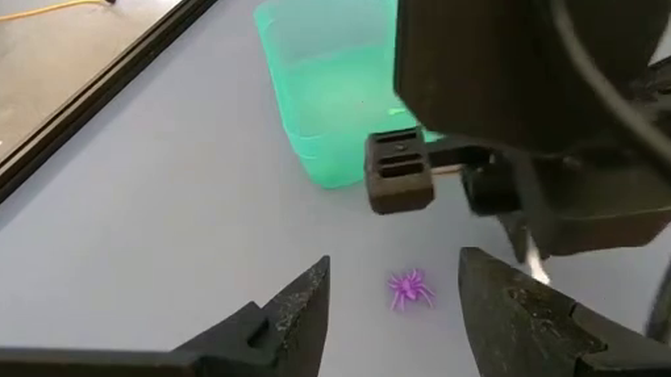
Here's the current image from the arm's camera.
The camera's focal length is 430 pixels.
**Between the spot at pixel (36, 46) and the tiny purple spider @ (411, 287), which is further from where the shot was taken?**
The spot at pixel (36, 46) lies farther out.

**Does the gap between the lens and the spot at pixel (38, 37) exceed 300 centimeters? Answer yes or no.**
no

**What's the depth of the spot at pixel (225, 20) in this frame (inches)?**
About 19.8 inches from the camera.

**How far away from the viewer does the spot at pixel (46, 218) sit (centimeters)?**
Roughly 35.5 centimeters.

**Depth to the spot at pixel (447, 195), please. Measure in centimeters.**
Estimated at 31.7 centimeters.

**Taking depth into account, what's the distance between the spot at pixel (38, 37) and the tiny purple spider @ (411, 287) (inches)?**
Estimated: 105.3 inches.

